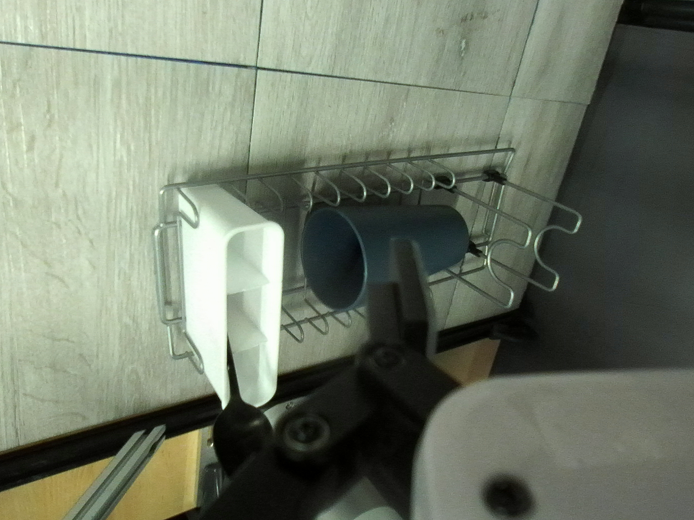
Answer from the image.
- Compute the depth of the point at (27,458) in camera coordinates. Round it.
- 42 cm.
- Could you estimate how much farther the point at (578,137) is from the camera than the point at (459,70)? Round it.
- 18 cm.
- Quick one: depth of the point at (256,165)? Round it.
- 43 cm.
